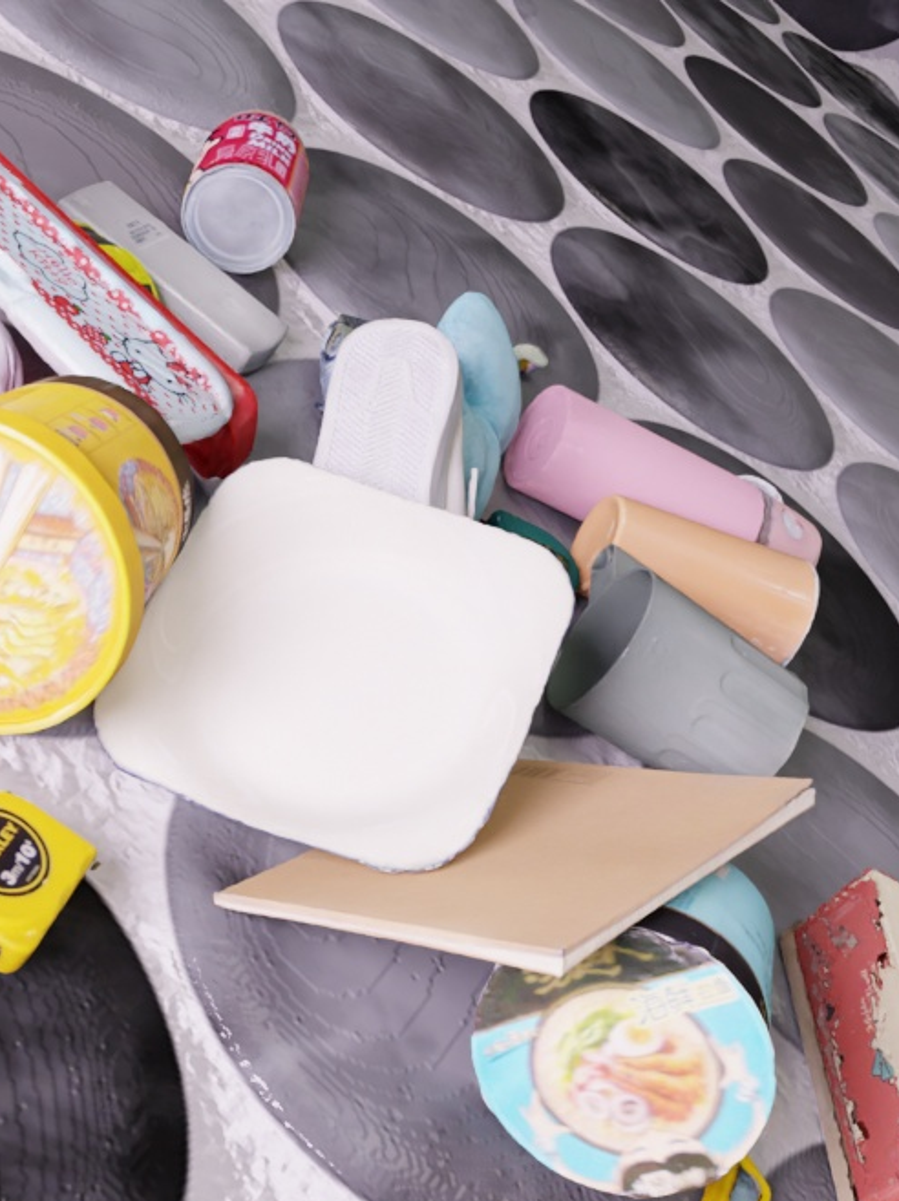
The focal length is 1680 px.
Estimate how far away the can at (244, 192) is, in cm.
97.7
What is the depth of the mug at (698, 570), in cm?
93.8
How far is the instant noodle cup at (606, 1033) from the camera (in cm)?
65.4
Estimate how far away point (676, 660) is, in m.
0.810
